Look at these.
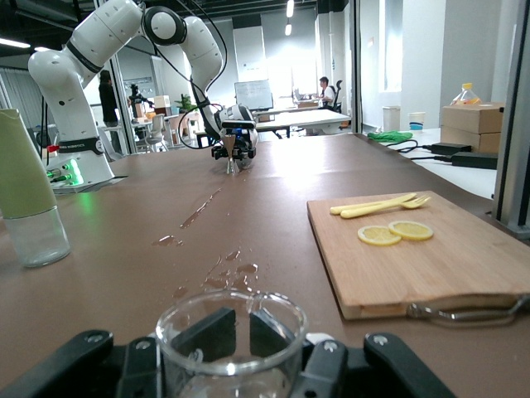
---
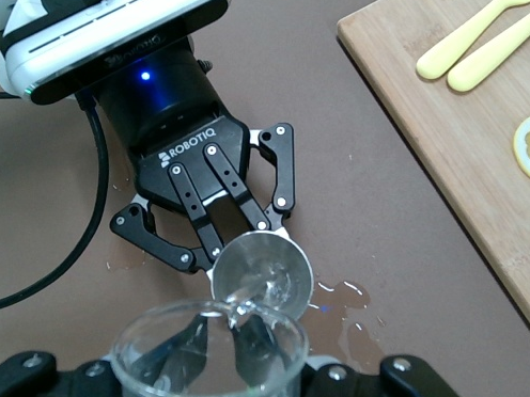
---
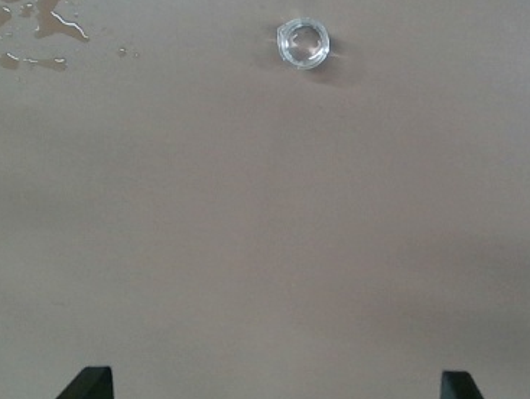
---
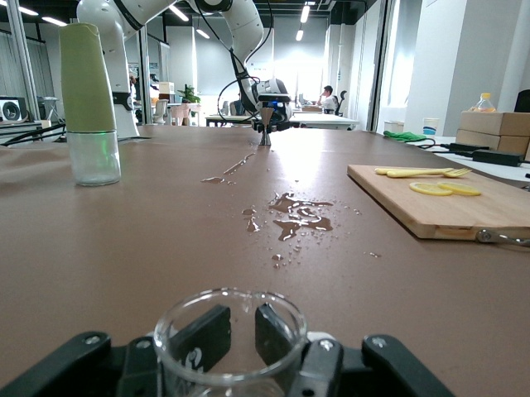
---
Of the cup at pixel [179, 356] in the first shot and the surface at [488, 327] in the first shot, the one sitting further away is the surface at [488, 327] in the first shot.
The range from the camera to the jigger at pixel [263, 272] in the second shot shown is 19.8 centimetres.
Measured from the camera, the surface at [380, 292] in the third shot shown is 64.1 centimetres away.
